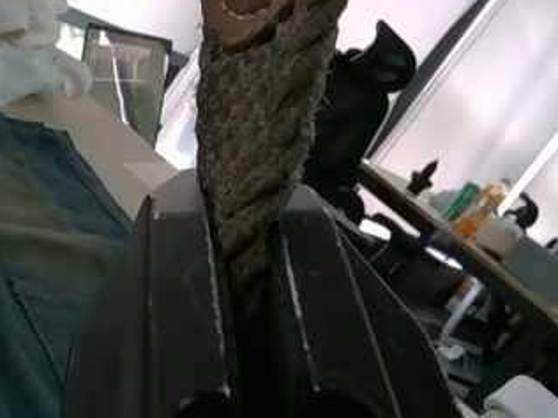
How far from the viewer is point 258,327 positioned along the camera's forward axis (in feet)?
0.23

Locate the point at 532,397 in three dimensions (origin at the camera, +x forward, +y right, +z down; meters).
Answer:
(0.213, 0.070, 0.053)

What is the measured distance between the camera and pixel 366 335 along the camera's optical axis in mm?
66

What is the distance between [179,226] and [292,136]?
0.048 feet

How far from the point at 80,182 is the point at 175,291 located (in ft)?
1.65

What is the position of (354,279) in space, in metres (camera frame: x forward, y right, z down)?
(0.070, 0.007, 0.007)

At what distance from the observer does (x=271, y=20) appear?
0.07m

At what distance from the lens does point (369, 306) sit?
0.07 m

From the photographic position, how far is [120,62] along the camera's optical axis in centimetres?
108.4

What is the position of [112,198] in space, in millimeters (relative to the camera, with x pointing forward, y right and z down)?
(566, -139, -8)

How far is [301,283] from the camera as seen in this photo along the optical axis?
0.07m

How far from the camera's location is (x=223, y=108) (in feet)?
0.26

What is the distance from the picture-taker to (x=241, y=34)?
79mm

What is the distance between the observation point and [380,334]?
0.07 metres
